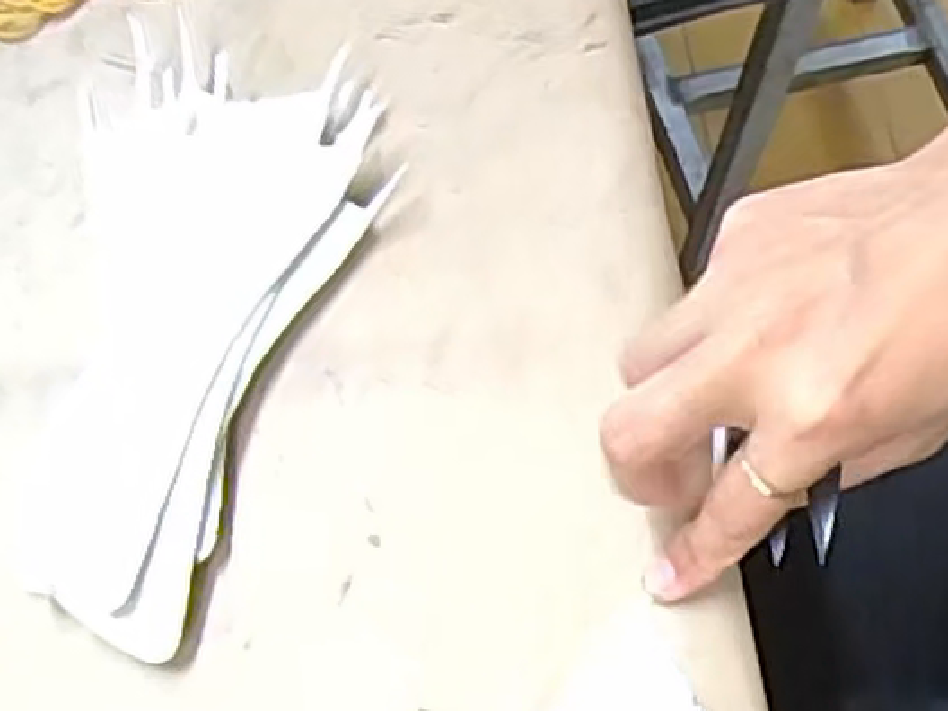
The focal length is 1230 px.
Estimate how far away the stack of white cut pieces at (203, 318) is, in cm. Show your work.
Endpoints: (347, 50), (79, 624)
Actual span: about 19.4 cm
Span in the image = sqrt((347 - 79)^2 + (624 - 50)^2) = 633 px
Distance from the camera = focal length * actual span / span in the image = 1230 * 19.4 / 633 = 37.7 cm
